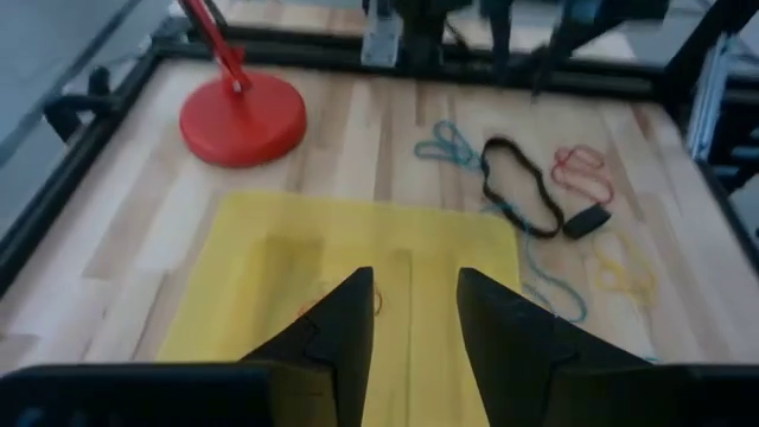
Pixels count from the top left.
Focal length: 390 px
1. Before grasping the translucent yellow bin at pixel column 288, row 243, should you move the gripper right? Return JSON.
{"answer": false}
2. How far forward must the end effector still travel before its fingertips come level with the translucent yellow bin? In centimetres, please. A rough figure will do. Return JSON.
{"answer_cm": 25}
